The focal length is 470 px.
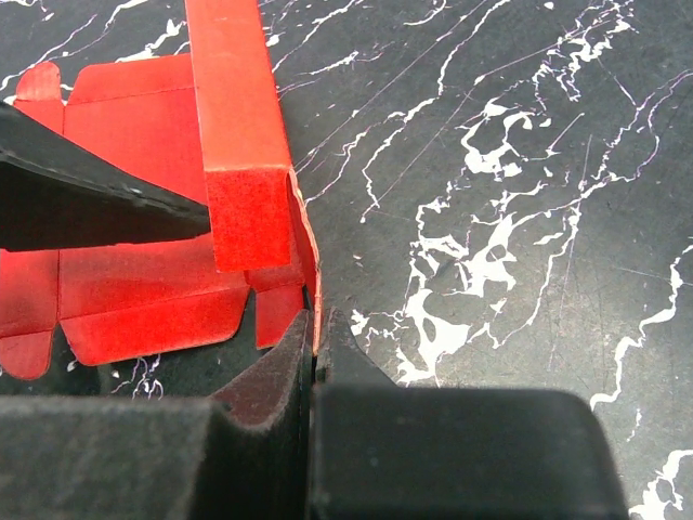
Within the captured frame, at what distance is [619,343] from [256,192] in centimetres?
14.5

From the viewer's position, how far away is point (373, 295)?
0.635 ft

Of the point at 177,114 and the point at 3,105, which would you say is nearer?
the point at 3,105

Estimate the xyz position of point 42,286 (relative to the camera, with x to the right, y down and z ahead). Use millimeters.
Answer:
(-126, 11, 193)

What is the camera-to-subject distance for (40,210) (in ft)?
0.466

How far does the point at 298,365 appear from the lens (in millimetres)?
96

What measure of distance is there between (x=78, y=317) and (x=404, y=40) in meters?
0.204

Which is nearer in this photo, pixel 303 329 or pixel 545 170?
pixel 303 329

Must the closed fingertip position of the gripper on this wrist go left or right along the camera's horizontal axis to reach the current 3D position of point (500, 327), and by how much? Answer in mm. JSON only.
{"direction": "right", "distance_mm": 69}

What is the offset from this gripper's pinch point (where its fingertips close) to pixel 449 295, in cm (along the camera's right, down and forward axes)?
(5.0, -0.5, 4.1)

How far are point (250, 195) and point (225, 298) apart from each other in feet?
0.261

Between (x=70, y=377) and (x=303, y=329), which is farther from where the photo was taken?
(x=70, y=377)

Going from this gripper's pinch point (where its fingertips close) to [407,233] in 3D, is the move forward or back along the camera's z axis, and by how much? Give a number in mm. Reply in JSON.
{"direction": "forward", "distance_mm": 53}

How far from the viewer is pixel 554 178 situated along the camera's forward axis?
0.673 feet

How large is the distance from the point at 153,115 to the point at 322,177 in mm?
90

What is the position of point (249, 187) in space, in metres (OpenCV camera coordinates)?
(-0.026, -0.019, 0.126)

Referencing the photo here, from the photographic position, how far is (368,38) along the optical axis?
0.248m

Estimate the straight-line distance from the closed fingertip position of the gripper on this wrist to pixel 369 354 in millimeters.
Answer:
43

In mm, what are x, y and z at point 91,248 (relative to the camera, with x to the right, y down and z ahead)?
(-109, -5, 199)

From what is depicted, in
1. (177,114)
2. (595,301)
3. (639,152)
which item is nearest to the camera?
(595,301)

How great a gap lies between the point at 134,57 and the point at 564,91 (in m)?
0.228

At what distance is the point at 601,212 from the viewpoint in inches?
7.73

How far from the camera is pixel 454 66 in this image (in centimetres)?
23.5

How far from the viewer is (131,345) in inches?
7.46

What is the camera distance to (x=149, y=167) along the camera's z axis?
0.214 meters

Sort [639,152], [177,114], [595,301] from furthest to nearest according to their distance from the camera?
1. [177,114]
2. [639,152]
3. [595,301]

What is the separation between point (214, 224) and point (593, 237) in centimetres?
15.2
